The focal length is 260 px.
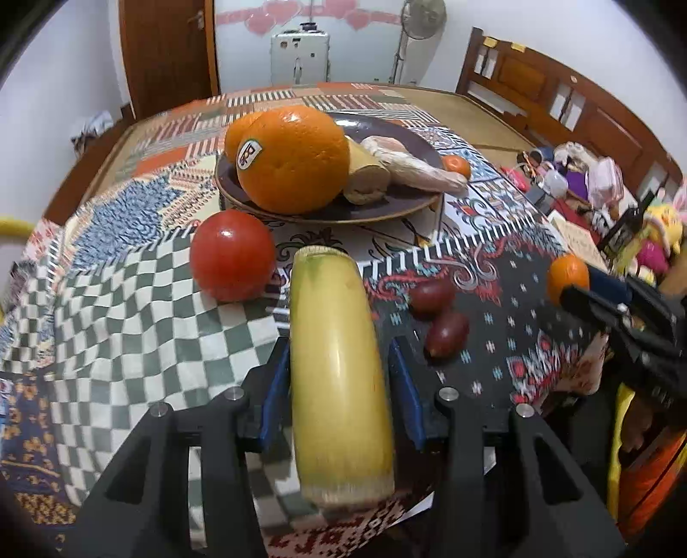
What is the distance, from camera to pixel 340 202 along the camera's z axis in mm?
173

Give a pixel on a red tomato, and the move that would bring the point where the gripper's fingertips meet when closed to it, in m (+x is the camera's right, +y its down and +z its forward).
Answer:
(232, 255), offset (-0.052, -0.045, -0.016)

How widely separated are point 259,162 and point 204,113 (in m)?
0.999

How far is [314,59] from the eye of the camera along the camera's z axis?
121.2 cm

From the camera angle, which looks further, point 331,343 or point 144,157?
point 144,157

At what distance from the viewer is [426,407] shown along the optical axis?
0.072 meters

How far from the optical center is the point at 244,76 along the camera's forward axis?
1417mm

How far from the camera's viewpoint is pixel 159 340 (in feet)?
0.390

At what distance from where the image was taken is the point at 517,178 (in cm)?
64.4

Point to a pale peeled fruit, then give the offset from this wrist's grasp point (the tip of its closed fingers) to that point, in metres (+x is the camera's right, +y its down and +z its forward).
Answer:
(412,165), offset (0.047, -0.111, 0.035)

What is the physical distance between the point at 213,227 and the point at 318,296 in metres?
0.064

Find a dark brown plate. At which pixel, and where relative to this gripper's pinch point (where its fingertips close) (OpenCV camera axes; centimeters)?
(412, 197), offset (4.9, -9.1, 4.7)

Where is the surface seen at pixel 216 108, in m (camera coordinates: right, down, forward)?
(-0.512, -0.675, 0.804)

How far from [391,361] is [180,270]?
142 millimetres

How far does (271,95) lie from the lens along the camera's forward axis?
881 mm

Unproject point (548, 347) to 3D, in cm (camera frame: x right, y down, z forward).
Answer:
(13.7, 4.7, 13.3)

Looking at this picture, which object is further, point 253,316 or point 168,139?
point 168,139

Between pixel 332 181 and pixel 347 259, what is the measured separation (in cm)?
4.5

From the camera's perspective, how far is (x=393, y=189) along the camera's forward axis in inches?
7.36
